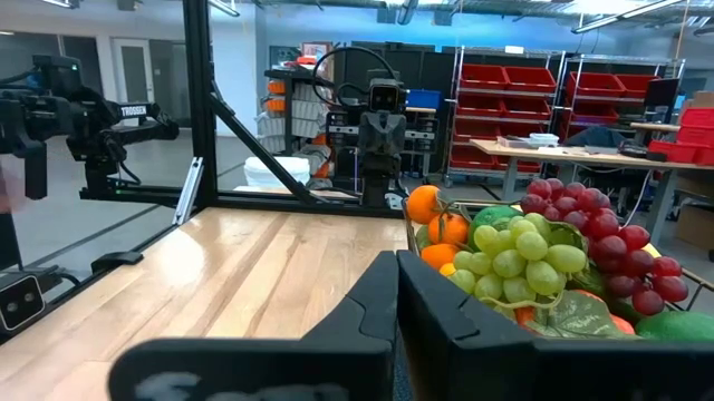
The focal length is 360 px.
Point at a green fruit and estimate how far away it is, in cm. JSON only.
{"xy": [566, 257], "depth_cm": 22.3}
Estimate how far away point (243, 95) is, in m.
5.582
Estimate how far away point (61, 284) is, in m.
0.432
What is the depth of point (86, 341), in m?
0.354
